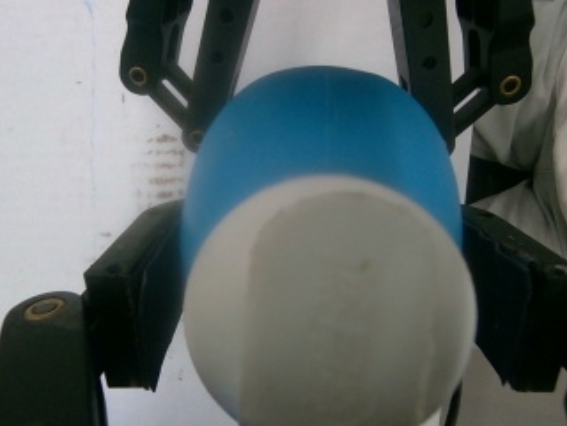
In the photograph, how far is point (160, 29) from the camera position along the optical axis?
0.345ft

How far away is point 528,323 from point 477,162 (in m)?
0.477

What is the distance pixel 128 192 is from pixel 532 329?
0.989 ft

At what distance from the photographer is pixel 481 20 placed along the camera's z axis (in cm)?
10.3

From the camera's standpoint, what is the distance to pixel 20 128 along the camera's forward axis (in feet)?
1.027

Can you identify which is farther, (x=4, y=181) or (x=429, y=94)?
(x=4, y=181)

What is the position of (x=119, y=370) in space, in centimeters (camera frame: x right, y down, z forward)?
(-3.2, 3.1, 7.4)

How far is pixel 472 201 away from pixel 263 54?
1.143 ft

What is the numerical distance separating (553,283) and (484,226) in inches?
0.86

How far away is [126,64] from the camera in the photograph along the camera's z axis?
0.109 meters

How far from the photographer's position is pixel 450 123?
0.368ft

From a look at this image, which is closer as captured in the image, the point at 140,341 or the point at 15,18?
the point at 140,341

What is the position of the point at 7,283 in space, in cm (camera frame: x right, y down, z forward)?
(-24.0, 6.1, 32.9)

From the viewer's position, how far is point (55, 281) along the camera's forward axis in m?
0.326

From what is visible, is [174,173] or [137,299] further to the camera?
[174,173]

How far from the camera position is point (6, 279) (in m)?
0.328

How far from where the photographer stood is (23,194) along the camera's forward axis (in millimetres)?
319
